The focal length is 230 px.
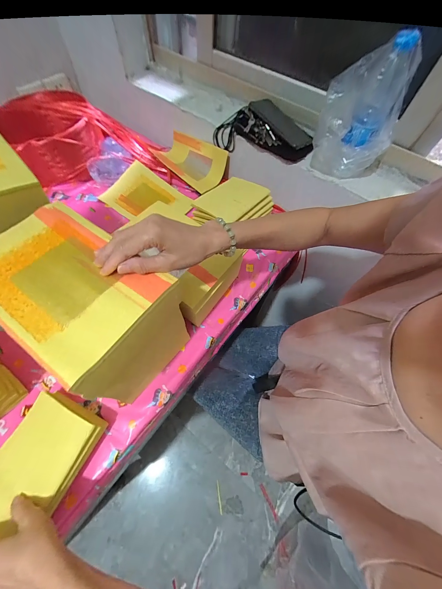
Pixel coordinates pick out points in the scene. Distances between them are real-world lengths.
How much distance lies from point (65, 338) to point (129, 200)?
1.747 ft

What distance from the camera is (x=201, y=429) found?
3.407ft

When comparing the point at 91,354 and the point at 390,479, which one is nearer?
the point at 390,479

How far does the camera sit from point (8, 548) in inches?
9.86

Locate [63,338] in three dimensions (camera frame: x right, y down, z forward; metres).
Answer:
(-0.167, 0.047, 0.243)

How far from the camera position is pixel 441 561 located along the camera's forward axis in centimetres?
14.2

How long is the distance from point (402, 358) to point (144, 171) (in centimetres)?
74.3

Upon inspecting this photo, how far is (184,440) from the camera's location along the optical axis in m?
1.019

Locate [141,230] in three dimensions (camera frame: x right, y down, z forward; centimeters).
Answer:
(-9.3, -7.4, 26.5)

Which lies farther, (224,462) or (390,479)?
(224,462)

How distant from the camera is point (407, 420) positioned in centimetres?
16.8

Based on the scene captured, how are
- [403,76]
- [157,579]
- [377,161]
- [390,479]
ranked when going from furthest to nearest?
[157,579] > [377,161] > [403,76] > [390,479]

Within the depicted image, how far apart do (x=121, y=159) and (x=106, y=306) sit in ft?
1.951

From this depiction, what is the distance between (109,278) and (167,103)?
69.7 cm

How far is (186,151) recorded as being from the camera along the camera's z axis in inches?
29.10

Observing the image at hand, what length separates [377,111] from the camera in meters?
0.422

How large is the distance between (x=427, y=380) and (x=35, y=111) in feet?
3.015

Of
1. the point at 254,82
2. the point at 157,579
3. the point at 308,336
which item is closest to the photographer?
the point at 308,336

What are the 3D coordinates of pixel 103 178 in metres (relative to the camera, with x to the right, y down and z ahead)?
(-0.350, -0.345, 0.681)

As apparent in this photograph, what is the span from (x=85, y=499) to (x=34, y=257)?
0.376 meters

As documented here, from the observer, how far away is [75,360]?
0.232 meters

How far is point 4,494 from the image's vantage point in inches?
12.58
